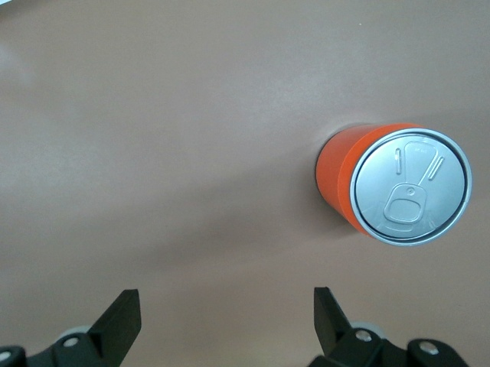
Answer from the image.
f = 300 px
* **the grey pull-tab lid at column 410, row 183 offset from gripper (L/R) (inches; count left as positive):** -9.5
* **the grey pull-tab lid at column 410, row 183 ahead of fingertips along the gripper's axis (inches):** 9.9
